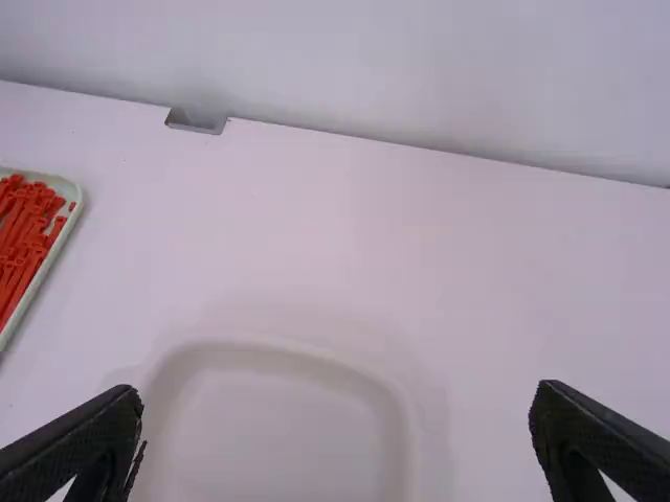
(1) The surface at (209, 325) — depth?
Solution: 33.8 centimetres
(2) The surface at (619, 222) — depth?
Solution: 44.1 centimetres
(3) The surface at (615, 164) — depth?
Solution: 47.7 centimetres
